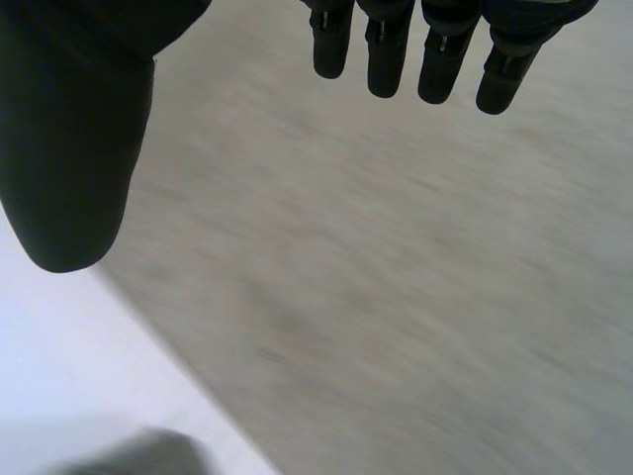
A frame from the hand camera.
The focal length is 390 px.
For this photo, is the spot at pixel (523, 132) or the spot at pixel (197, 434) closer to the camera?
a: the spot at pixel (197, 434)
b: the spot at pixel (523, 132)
a
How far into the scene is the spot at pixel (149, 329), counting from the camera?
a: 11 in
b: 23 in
b
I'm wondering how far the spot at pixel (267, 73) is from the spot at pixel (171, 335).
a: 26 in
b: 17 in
b
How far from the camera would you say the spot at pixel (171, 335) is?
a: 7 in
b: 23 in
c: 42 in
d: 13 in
b
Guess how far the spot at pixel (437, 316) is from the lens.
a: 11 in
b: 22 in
b
